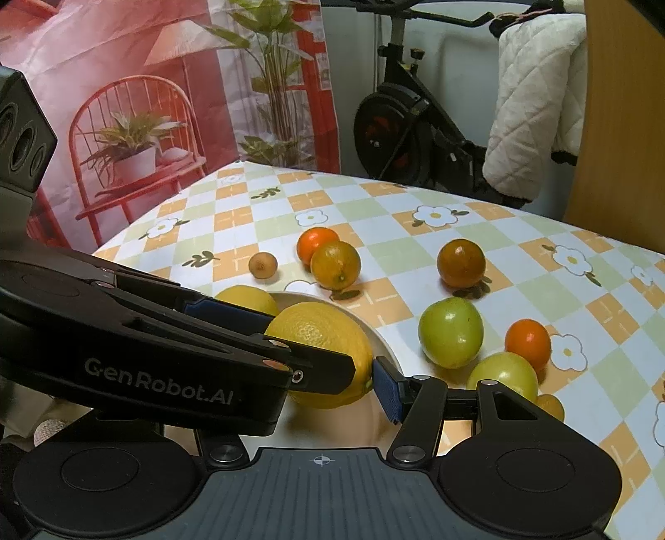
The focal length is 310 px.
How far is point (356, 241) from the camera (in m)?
0.334
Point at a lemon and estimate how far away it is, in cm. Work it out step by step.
Pixel: (248, 297)
Opposite edges: (224, 290), (276, 305)
Size in the image = √((276 - 224)² + (305 - 290)²) = 54 px
True size ≈ 3.8 cm
Depth = focal length × true size / size in the image = 310 × 3.8 / 54 = 21.8 cm
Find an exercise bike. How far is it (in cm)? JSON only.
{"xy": [407, 141], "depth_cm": 108.9}
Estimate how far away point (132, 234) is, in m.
0.436
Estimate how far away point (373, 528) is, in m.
0.038
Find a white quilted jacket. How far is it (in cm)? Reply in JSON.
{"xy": [539, 121], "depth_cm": 47.1}
